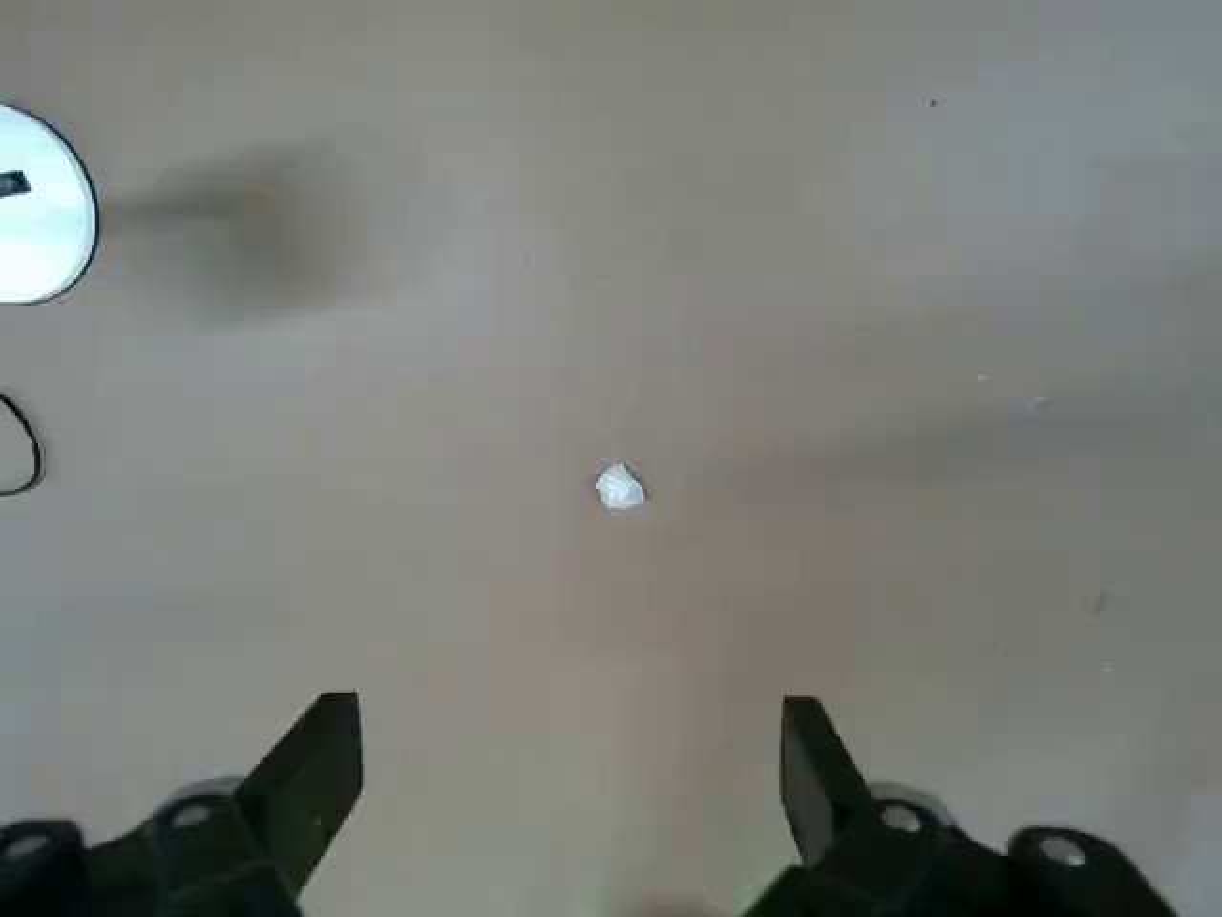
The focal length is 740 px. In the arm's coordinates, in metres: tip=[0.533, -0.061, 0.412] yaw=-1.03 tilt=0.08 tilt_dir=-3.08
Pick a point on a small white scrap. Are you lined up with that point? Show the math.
Small white scrap: at (617, 486)
Spot straight below the gripper: (633, 427)
Gap right in the picture ≈ -0.012 m
Gap up in the picture ≈ -0.045 m
Picture right, in the arm's axes = (cos(yaw), sin(yaw)) = (cos(-1.03), sin(-1.03)) = (0.515, -0.857)
Picture up, in the arm's axes = (-sin(yaw), cos(yaw)) = (0.857, 0.515)
Move = gap right · picture right + gap up · picture up = -0.012 · (0.515, -0.857) + (-0.045) · (0.857, 0.515) = (-0.045, -0.013) m
Goal = tip + move = (0.533, -0.061) + (-0.045, -0.013) = (0.488, -0.074) m
Distance to move = √((-0.045)² + (-0.013)²) = 0.047 m
Lined up (within 0.02 m)? 0.047 ≥ 0.02, so no
